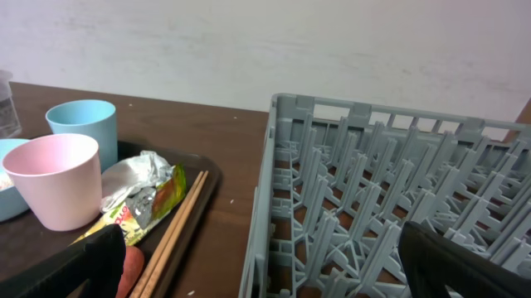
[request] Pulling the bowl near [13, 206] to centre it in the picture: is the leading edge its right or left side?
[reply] right
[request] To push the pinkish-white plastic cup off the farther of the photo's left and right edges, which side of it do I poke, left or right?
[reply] left
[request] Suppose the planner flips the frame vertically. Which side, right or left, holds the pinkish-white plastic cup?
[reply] left
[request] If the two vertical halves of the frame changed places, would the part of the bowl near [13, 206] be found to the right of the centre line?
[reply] yes
